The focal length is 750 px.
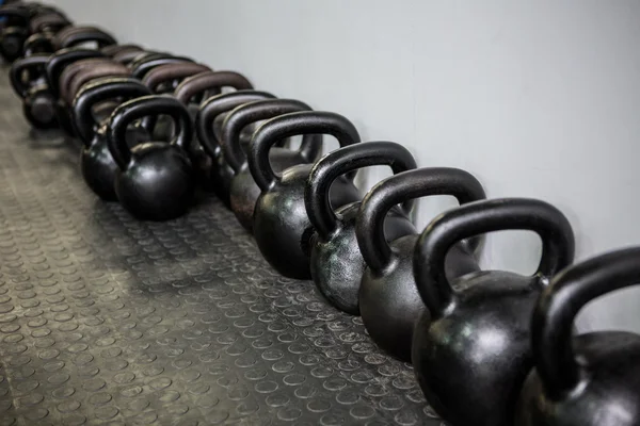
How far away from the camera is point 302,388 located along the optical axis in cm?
170

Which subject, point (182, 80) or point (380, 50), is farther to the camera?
point (182, 80)

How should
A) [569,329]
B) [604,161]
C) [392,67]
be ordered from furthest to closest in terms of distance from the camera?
[392,67] > [604,161] > [569,329]

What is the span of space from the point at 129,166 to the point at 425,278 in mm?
1506

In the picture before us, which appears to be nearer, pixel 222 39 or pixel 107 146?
pixel 107 146

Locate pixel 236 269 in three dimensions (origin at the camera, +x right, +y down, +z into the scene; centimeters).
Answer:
(-26, 18, 236)

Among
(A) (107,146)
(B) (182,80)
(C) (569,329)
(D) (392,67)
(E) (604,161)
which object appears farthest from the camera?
(B) (182,80)

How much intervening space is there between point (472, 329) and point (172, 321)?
929mm

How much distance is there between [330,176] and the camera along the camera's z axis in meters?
1.86

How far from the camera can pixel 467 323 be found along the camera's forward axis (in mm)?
1412

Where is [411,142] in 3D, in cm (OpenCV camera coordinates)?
(27, -21, 226)

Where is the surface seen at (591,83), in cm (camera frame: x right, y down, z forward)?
(58, -28, 162)

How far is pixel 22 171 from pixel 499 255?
2395 millimetres

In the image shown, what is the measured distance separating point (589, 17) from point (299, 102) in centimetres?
107

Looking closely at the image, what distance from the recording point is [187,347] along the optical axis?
1889 millimetres

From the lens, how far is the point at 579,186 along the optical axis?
5.58 ft

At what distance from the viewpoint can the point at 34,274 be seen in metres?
2.35

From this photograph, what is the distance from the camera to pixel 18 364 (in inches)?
71.6

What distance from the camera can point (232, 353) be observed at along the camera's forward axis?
186cm

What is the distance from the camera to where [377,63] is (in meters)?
2.36

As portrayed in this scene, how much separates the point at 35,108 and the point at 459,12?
2937mm

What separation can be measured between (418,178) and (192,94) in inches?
59.5
